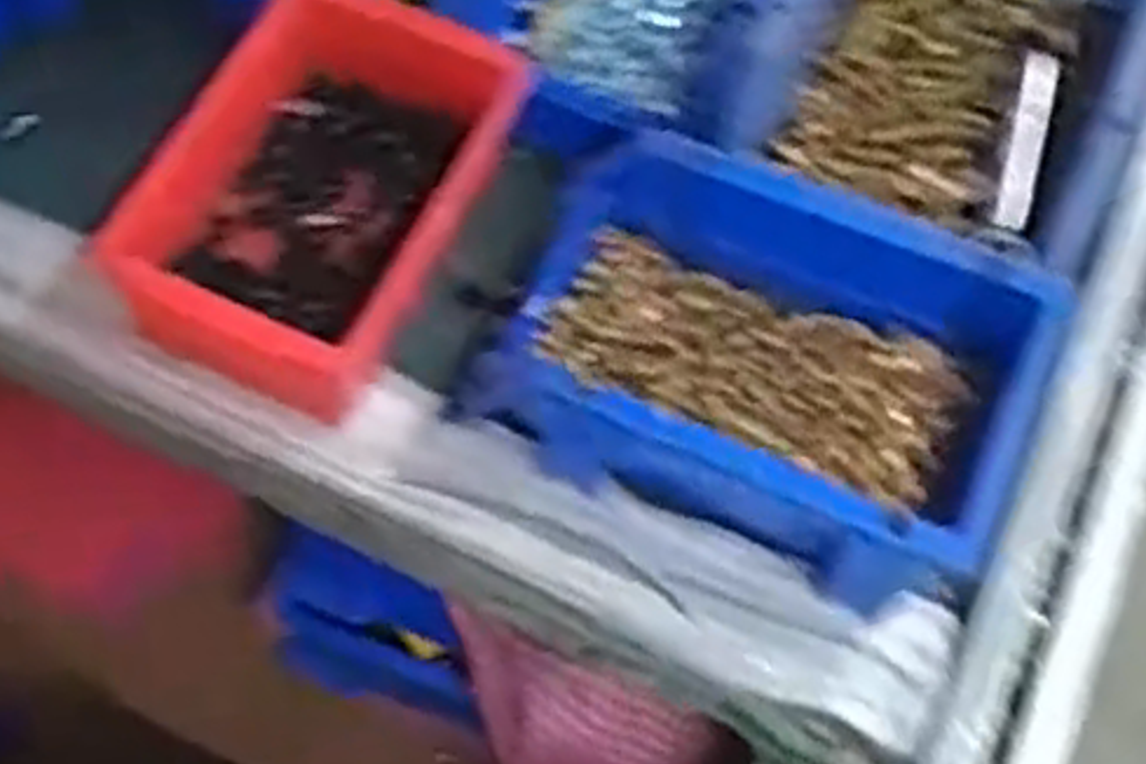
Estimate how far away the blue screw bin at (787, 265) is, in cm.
51.2
